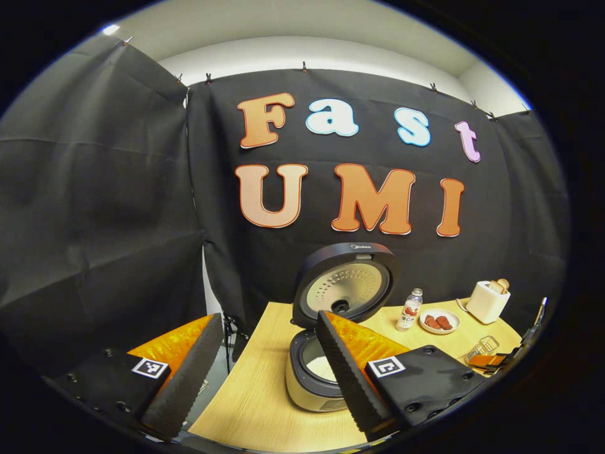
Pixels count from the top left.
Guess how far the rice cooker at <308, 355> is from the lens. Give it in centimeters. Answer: 36.2cm
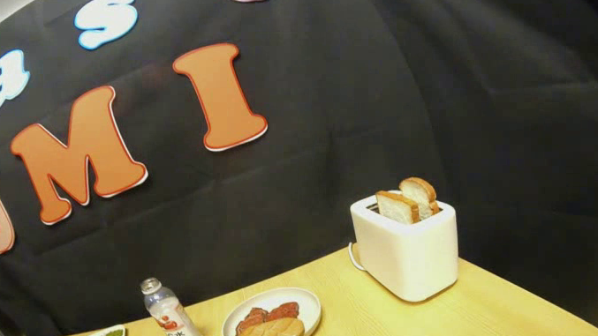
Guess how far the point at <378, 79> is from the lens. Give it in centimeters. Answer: 72.0cm
